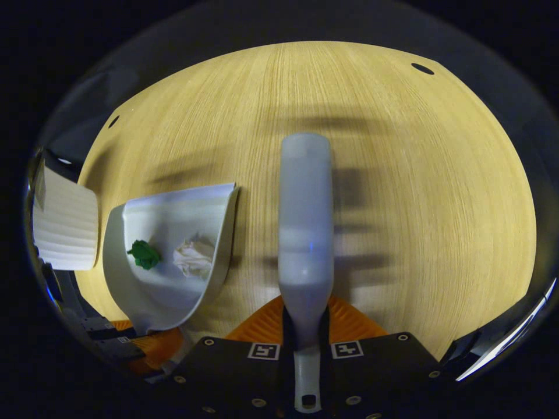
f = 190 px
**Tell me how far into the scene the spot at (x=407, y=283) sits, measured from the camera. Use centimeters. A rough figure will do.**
About 12 centimeters.

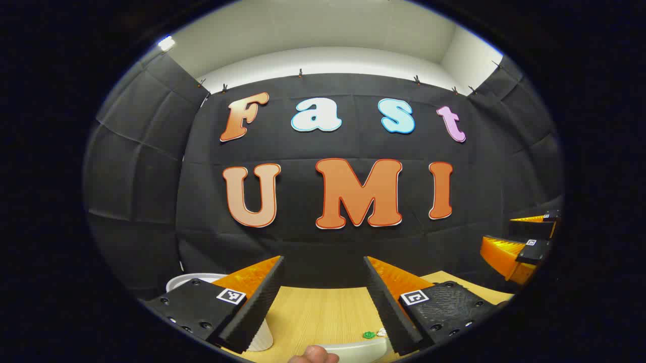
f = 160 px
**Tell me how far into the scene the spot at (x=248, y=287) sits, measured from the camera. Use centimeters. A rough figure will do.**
About 8 centimeters.

